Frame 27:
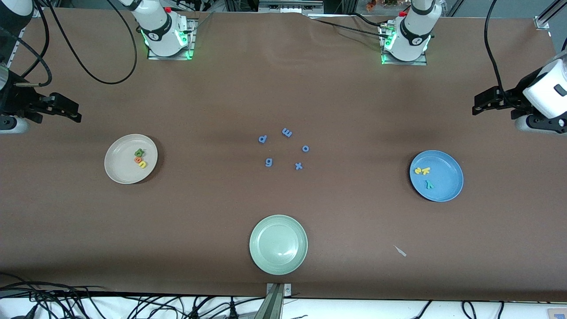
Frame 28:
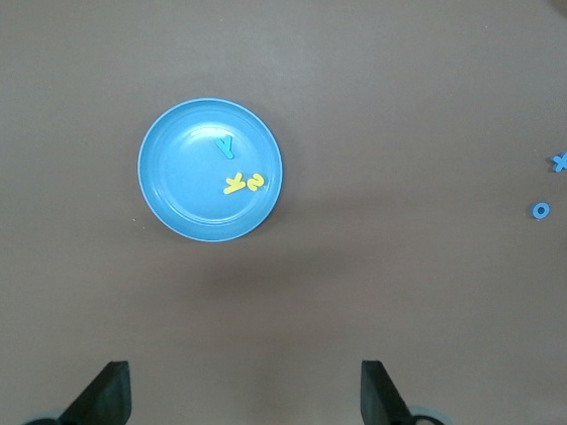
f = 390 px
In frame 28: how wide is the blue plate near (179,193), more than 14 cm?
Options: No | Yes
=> Yes
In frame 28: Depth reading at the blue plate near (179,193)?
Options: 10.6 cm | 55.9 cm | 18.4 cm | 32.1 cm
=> 55.9 cm
